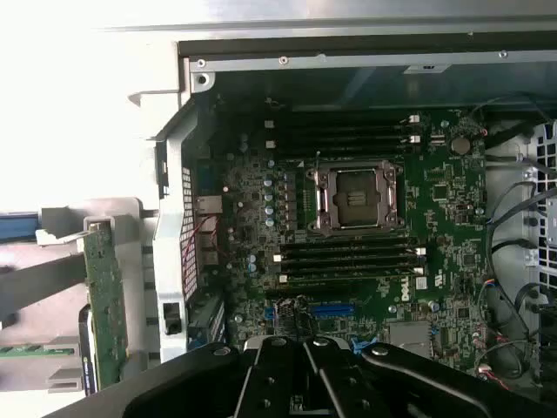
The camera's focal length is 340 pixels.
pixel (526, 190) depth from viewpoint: 37.5 centimeters
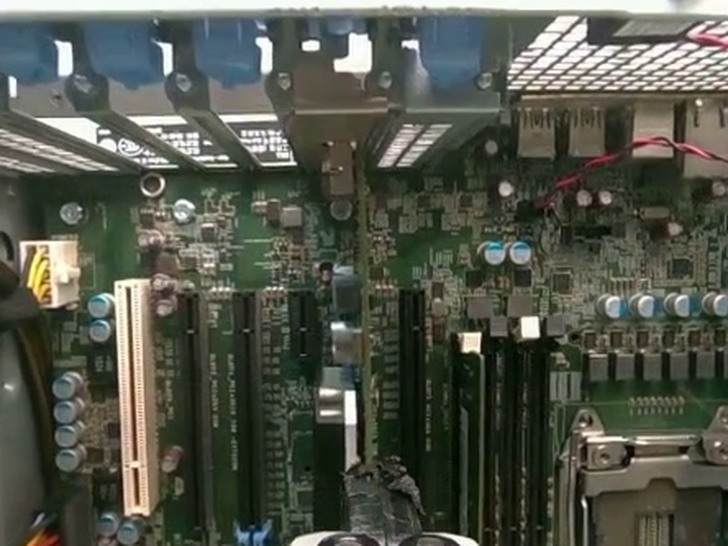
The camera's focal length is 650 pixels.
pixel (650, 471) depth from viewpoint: 24.7 centimeters
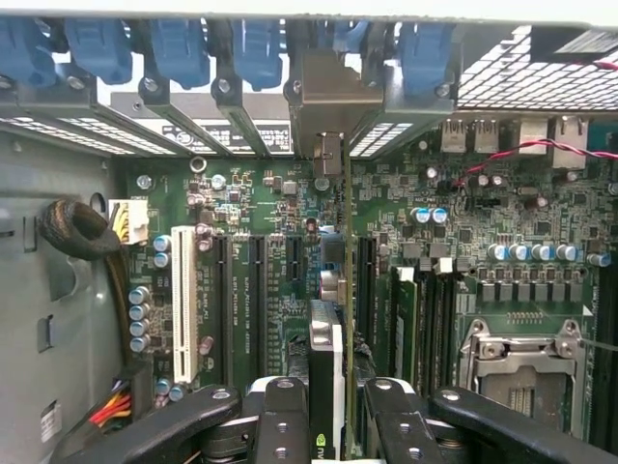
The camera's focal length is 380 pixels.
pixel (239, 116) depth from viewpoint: 12.0 centimeters
